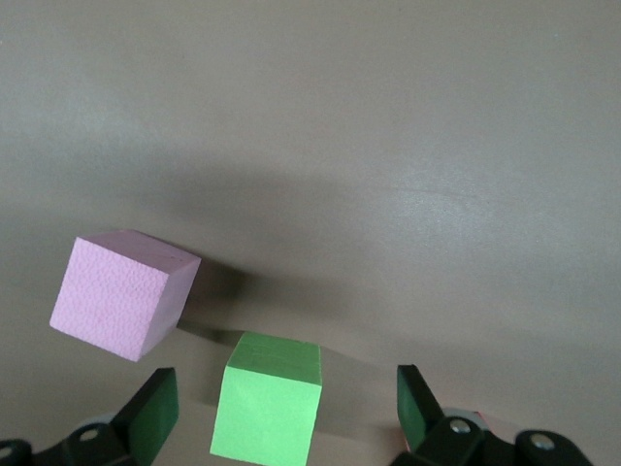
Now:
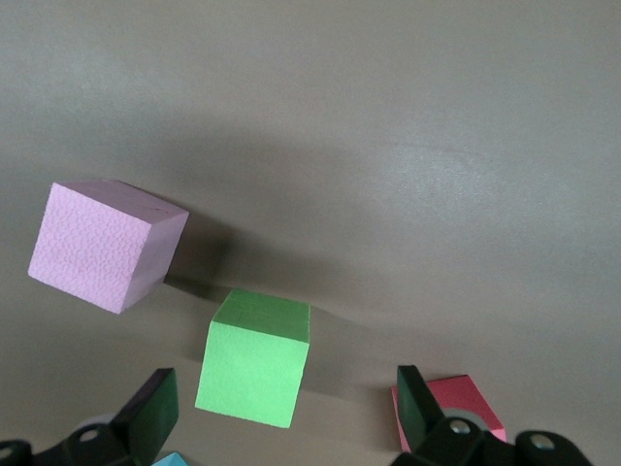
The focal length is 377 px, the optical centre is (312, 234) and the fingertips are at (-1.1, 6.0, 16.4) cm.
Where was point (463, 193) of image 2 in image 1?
[463, 234]
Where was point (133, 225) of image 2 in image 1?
[151, 275]
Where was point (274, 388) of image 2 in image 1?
[288, 432]
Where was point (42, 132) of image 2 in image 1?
[63, 187]
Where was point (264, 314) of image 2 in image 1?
[276, 357]
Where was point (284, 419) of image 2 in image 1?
[299, 464]
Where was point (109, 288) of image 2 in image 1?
[127, 337]
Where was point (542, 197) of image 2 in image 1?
[539, 235]
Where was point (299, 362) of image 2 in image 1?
[312, 405]
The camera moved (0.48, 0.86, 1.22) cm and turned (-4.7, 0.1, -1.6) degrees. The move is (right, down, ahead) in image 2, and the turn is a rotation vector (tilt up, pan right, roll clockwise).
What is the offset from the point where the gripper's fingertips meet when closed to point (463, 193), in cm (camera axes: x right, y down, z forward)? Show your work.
Match in image 1: (463, 234)
Lens distortion: small
With the camera's turn undone = (463, 234) rotated by (4.7, -0.1, 1.6) degrees = (463, 207)
Shift in y = 207 - 193 = 14 px
Pixels from centre = 207 - 234 = -27 px
Depth = (focal length * move down - pixels from centre * move ahead) / shift = (377 * 0.86 - (-27) * 1.22) / 14 = (324.22 - (-32.94)) / 14 = 357.16 / 14 = 25.5 cm
Right of the camera = (x - centre x) * depth / focal length = (463 - 312) * 25.5 / 377 = 10.2 cm
Down from the camera = (y - centre y) * depth / focal length = (193 - 234) * 25.5 / 377 = -2.8 cm
Offset = (right, down, depth) - fingertips = (10.2, -2.8, 25.5) - (-1.1, 6.0, 16.4) = (11.3, -8.8, 9.1) cm
Would closing now pinch that exact spot? no
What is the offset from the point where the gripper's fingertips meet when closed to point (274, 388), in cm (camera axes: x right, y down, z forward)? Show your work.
Match in image 1: (288, 432)
Lens distortion: small
With the camera's turn undone = (288, 432) rotated by (4.7, -0.1, 1.6) degrees = (283, 393)
Shift in x = 283 - 274 = 9 px, too small to triangulate
Depth ≈ 22.9 cm
Right of the camera = (x - centre x) * depth / focal length = (274 - 312) * 22.9 / 377 = -2.3 cm
Down from the camera = (y - centre y) * depth / focal length = (388 - 234) * 22.9 / 377 = 9.4 cm
Offset = (right, down, depth) - fingertips = (-2.3, 9.4, 22.9) - (-1.1, 6.0, 16.4) = (-1.2, 3.4, 6.5) cm
Would closing now pinch that exact spot? no
